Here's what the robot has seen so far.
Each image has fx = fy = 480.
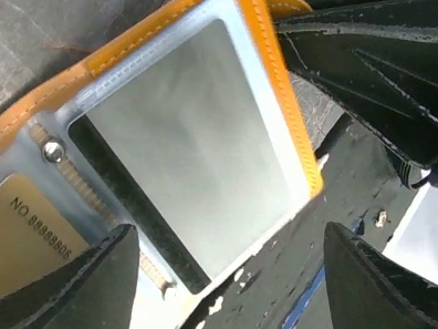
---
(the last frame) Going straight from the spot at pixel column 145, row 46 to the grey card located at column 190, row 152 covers 3.7 cm.
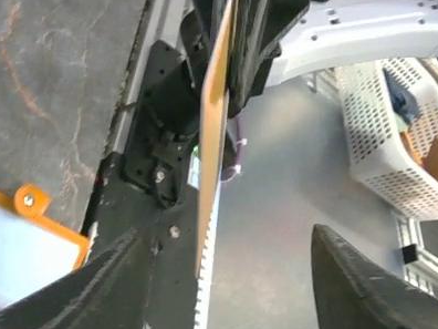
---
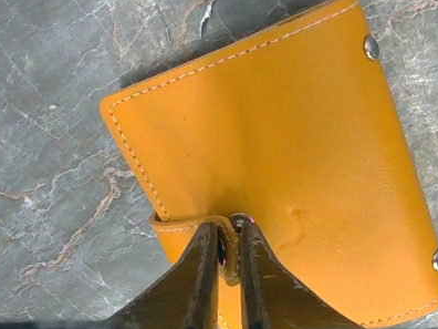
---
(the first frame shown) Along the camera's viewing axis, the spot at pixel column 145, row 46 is 13.2 cm out.
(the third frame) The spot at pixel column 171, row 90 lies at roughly 14.0 cm from the camera.
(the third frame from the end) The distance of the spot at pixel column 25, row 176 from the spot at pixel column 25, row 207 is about 0.8 cm.
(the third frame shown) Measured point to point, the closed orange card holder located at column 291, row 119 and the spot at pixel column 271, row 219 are 3.3 cm apart.
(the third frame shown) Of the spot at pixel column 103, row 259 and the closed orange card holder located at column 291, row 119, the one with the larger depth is the spot at pixel column 103, row 259.
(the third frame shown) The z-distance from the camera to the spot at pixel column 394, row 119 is 13.9 cm.
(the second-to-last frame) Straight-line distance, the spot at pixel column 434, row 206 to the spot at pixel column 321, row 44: 45.0 cm.
